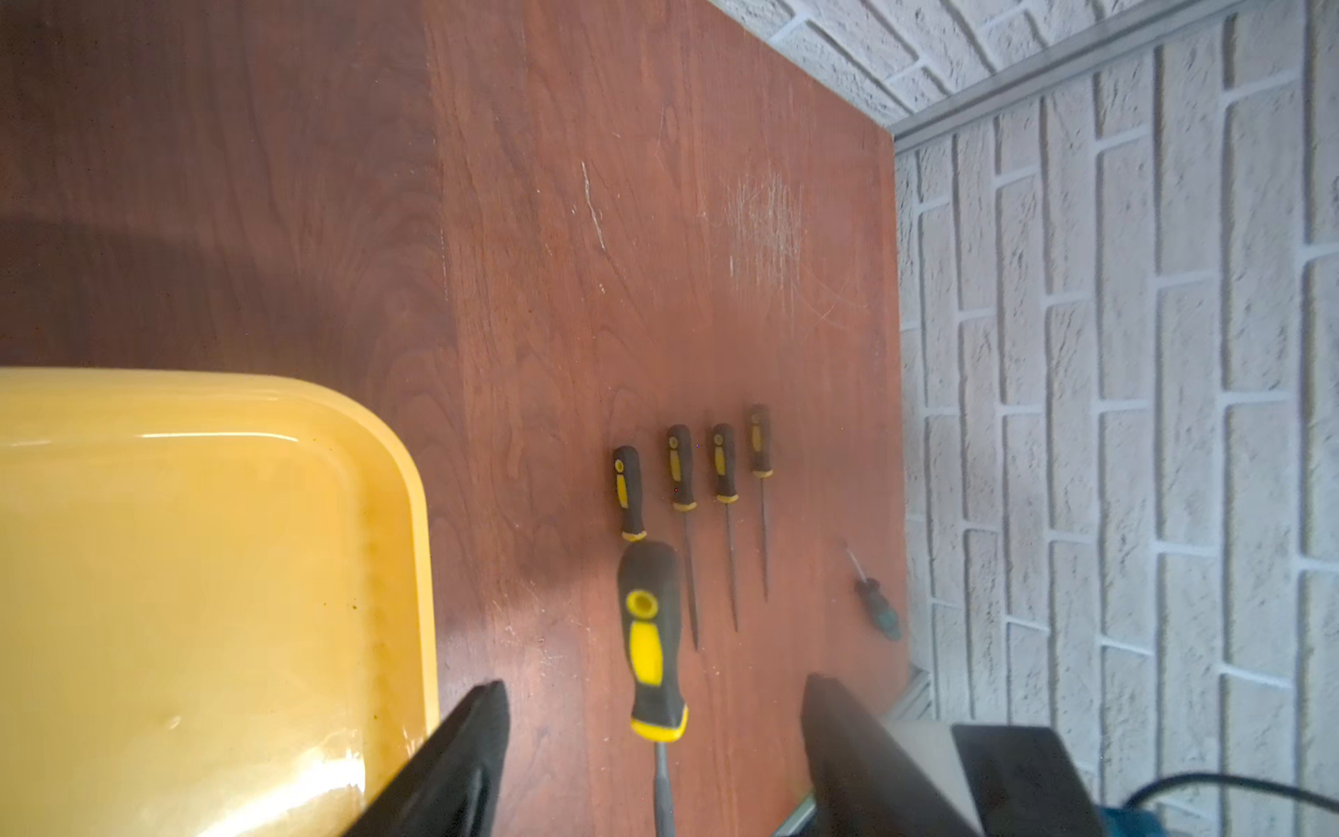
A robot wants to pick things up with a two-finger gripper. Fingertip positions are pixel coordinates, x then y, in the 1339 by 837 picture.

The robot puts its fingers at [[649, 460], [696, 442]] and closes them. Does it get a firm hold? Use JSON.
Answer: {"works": true}

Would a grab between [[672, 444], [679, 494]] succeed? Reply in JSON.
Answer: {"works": false, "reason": "too_narrow"}

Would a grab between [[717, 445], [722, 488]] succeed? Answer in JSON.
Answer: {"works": false, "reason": "too_narrow"}

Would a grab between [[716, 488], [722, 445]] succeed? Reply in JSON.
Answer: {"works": false, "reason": "too_narrow"}

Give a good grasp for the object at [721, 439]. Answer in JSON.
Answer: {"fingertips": [[693, 467], [741, 442]]}

